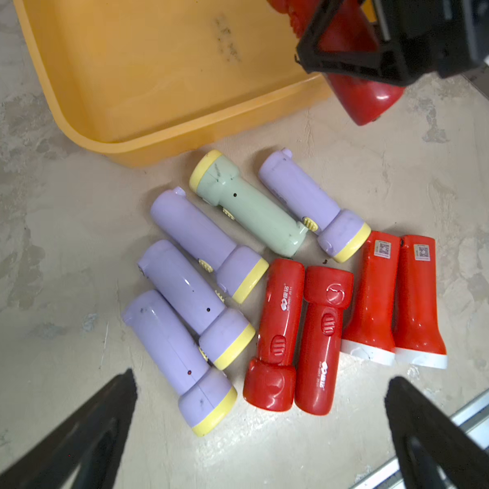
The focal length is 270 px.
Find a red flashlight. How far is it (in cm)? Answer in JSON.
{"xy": [328, 282], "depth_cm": 24.4}
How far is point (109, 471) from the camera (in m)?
0.08
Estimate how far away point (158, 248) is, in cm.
24.8
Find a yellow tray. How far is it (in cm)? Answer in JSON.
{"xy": [159, 77], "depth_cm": 30.5}
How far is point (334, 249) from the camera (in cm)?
25.7
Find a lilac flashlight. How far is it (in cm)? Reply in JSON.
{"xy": [342, 230], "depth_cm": 25.3}
